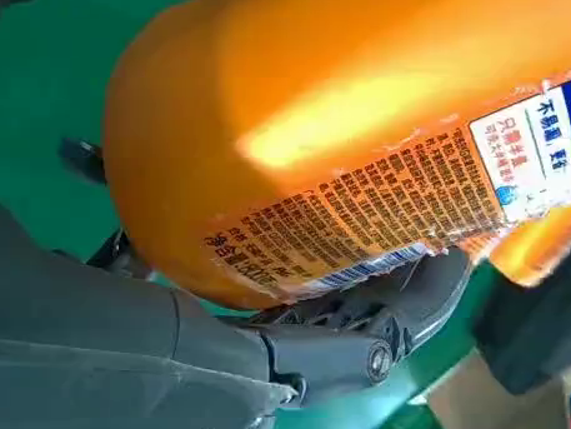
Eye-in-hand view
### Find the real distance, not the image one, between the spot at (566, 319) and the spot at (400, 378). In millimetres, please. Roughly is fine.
Around 244 mm, point to point.

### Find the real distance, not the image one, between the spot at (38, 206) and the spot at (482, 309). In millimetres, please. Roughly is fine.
Around 568 mm, point to point.

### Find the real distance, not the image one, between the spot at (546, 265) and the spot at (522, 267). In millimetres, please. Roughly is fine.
Around 23 mm, point to point.

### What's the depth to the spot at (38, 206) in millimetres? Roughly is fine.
Close to 263 mm.

